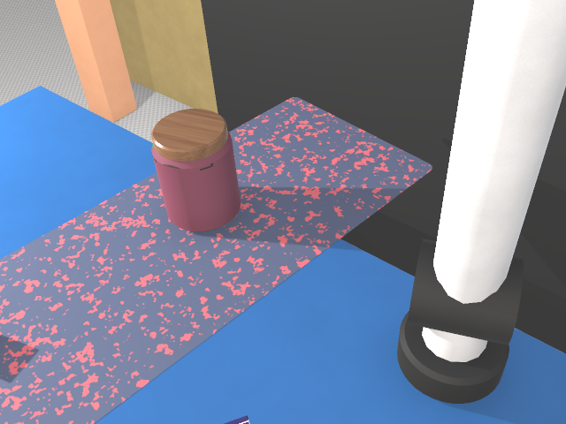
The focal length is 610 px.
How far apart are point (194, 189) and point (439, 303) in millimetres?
284

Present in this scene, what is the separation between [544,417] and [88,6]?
1.65 metres

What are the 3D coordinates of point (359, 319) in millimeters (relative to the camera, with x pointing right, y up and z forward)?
(71, -100, 564)

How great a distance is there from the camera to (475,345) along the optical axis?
47.2 centimetres

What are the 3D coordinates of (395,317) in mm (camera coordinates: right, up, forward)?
(105, -98, 564)

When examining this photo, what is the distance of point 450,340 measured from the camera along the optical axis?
46.9 cm

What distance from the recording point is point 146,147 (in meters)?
0.79

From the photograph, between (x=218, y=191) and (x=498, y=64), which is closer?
(x=498, y=64)

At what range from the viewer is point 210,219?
0.65m

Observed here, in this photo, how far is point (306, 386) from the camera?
51.5 cm

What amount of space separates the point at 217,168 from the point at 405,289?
0.727ft

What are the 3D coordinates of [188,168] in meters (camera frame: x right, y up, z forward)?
(-0.093, 0.043, 0.598)

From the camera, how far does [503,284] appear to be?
42.9 centimetres

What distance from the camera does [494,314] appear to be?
16.85 inches

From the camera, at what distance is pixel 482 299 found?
1.406 feet

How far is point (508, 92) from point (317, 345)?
316 millimetres

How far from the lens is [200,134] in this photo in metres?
0.60

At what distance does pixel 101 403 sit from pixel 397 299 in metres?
0.28

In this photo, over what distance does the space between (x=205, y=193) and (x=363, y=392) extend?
0.25 m

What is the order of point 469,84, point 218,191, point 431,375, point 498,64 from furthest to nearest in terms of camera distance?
point 218,191
point 431,375
point 469,84
point 498,64

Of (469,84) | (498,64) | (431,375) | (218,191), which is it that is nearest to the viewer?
(498,64)

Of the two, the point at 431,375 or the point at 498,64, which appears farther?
the point at 431,375
